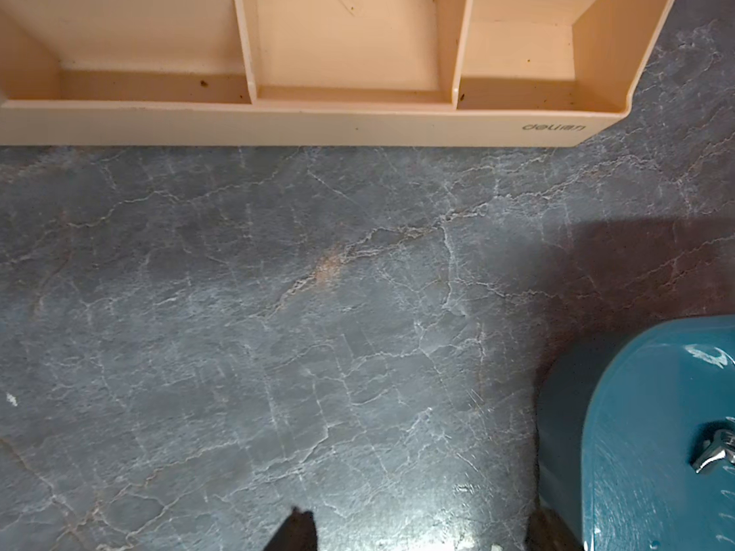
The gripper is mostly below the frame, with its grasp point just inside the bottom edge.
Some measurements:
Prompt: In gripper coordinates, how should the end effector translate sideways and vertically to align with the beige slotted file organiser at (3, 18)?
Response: Aligning the claw with the beige slotted file organiser at (3, 18) in the gripper's own frame takes 14.0cm to the left and 9.5cm up.

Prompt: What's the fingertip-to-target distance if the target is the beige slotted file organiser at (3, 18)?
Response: The distance from the fingertips to the beige slotted file organiser at (3, 18) is 20.1cm.

